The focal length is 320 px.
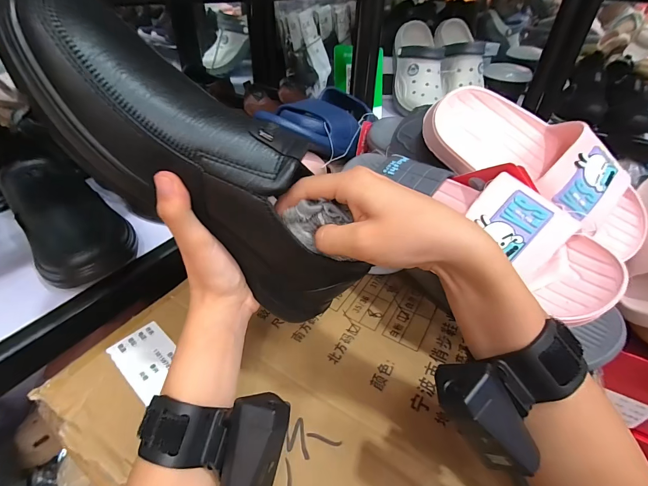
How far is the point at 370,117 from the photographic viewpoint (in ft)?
1.585

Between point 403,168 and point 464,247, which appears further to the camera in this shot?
point 403,168

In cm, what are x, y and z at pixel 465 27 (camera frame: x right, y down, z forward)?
(35.4, -53.9, 81.2)

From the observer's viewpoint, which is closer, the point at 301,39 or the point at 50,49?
the point at 50,49

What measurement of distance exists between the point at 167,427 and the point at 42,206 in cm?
30.3

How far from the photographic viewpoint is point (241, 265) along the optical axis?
24.5cm

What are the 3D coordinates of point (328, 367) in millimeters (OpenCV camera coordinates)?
(5, 128, 334)

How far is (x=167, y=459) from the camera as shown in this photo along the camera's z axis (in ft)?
0.657

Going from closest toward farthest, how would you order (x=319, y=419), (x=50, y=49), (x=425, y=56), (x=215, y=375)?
(x=50, y=49) → (x=215, y=375) → (x=319, y=419) → (x=425, y=56)

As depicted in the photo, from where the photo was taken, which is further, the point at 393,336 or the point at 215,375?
the point at 393,336

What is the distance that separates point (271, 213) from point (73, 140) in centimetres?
11.4

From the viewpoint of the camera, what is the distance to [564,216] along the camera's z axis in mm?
273

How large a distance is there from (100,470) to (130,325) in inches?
5.14

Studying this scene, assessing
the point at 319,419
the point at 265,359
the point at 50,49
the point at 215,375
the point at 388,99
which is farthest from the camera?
the point at 388,99

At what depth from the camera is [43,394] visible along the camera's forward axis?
281 millimetres

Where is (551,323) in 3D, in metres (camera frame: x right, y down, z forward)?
(0.137, 0.048, 0.195)

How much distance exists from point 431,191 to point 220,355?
0.250 metres

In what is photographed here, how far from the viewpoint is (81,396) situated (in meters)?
0.286

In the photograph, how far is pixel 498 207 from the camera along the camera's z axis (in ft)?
0.902

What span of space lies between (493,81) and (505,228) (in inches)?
29.96

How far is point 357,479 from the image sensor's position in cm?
25.6

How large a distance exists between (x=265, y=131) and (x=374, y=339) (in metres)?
0.258

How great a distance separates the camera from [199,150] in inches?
7.46
